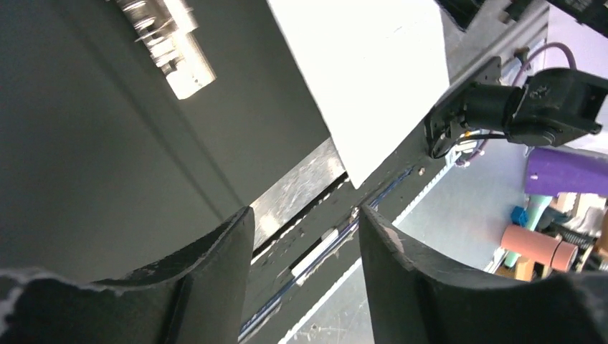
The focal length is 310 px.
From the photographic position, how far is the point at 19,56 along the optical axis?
0.515 ft

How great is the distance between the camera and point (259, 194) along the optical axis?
0.275 meters

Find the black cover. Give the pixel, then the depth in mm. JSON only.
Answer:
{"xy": [107, 143], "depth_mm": 191}

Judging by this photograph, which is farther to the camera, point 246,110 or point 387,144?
point 387,144

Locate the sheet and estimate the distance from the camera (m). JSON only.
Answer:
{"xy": [359, 72], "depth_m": 0.309}

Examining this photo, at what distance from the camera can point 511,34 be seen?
50.2cm

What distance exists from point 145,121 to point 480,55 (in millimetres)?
465

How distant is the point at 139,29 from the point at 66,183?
0.102 meters

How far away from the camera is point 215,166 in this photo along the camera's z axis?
0.241 meters

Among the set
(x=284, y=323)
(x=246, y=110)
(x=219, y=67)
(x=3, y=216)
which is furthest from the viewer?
(x=284, y=323)

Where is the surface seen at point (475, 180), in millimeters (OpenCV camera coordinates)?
(307, 15, 567)

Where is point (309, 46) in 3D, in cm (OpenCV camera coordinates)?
(0.0, -10.8, 26.4)

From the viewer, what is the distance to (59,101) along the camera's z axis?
17.1cm

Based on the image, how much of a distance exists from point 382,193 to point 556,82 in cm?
23.5

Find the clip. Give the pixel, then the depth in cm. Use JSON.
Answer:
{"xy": [169, 43], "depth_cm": 19.6}

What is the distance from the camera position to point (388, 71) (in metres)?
0.336

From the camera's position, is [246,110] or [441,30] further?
[441,30]

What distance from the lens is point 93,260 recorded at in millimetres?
204

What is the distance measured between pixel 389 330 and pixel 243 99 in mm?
196

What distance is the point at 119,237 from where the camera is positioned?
0.210 metres
